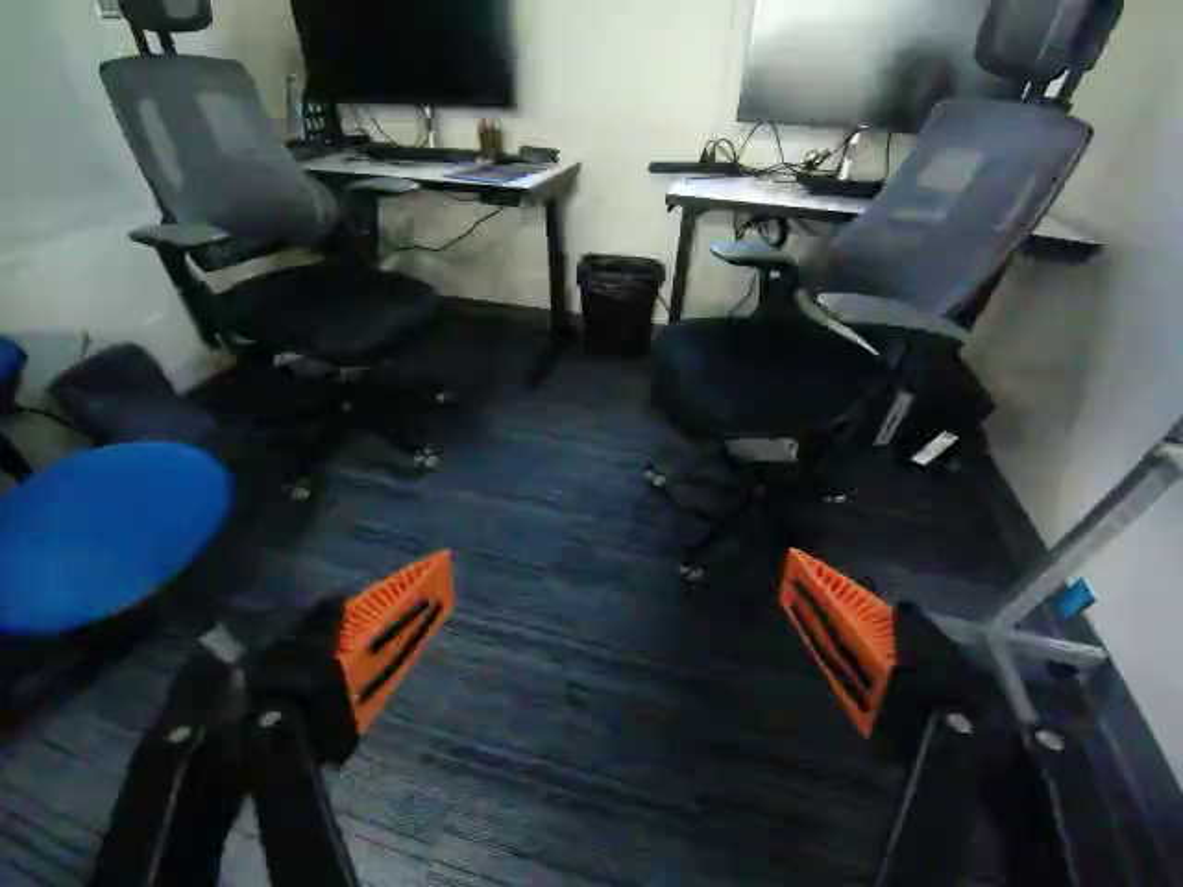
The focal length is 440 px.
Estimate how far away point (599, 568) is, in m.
1.203
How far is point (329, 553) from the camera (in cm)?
120.5
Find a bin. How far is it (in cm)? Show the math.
Position in the image: (621, 307)
Opposite edges: (615, 355), (622, 255)
Span in the image = √((622 - 615)² + (355 - 255)²) = 100 px
Physical span ≈ 43.0 cm
Distance from the camera = focal length · physical span / span in the image = 440 · 43.0 / 100 = 189.2 cm
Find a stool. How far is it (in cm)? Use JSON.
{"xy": [111, 536], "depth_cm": 55.6}
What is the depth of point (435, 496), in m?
1.375
